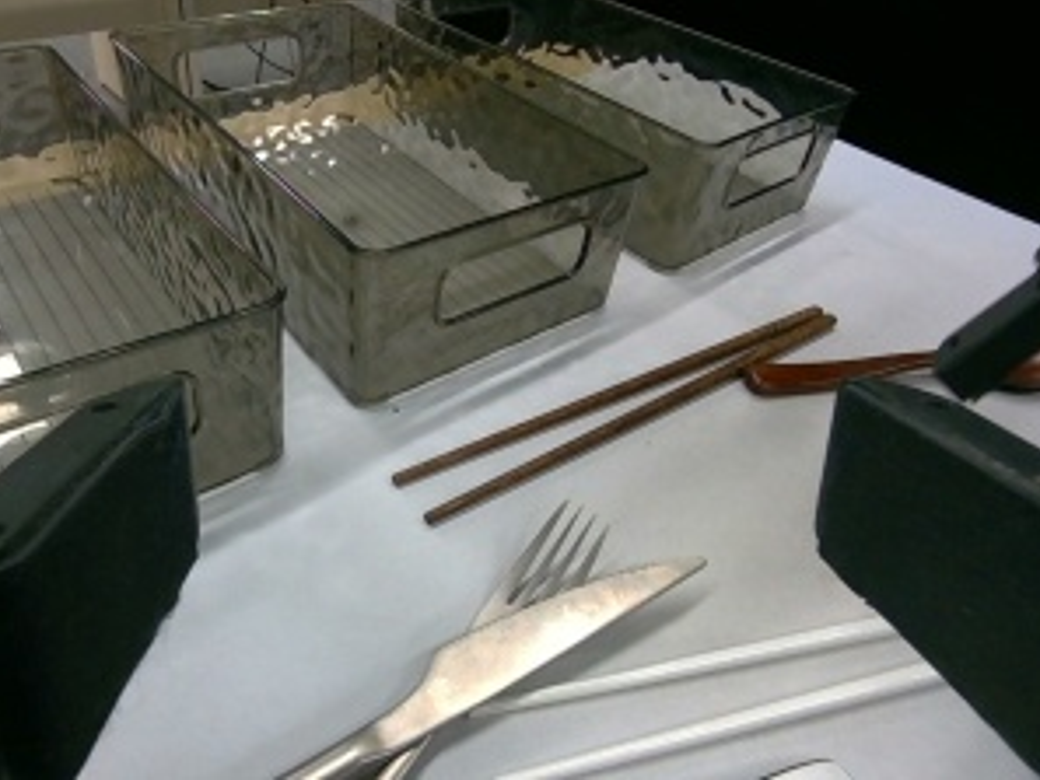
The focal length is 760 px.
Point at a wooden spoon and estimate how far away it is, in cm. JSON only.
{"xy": [775, 379], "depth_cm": 34.4}
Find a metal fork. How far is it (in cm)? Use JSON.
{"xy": [548, 571], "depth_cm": 26.1}
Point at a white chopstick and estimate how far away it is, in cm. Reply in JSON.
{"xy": [905, 680], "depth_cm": 24.3}
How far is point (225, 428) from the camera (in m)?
0.257
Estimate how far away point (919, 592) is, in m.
0.075
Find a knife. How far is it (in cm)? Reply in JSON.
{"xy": [516, 645], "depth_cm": 22.9}
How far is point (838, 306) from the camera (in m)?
0.407
